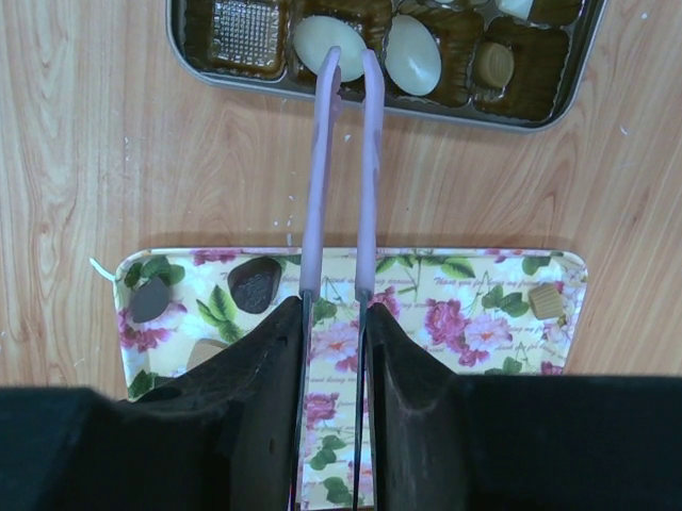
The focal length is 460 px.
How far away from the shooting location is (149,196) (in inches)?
10.22

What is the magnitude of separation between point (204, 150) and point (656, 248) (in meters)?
0.310

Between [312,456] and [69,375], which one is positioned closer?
[69,375]

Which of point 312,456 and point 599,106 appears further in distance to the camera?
point 312,456

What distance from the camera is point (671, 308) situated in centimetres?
33.8

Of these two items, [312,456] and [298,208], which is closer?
[298,208]

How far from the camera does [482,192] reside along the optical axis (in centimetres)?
28.3

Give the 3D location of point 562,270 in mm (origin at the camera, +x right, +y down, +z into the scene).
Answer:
(151, 11, 307)

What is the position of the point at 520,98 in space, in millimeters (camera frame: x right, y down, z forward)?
(89, -78, 224)

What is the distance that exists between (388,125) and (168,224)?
0.455ft

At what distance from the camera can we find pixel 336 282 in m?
0.290

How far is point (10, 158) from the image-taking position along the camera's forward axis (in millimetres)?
243

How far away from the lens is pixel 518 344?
32.8 cm

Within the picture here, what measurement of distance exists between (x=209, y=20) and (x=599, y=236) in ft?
0.895

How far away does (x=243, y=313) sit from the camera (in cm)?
28.9

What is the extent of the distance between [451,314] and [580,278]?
0.289ft

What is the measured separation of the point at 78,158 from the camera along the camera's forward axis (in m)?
0.247

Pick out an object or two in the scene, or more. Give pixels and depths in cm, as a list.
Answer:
- tray [458, 308]: 30.9 cm
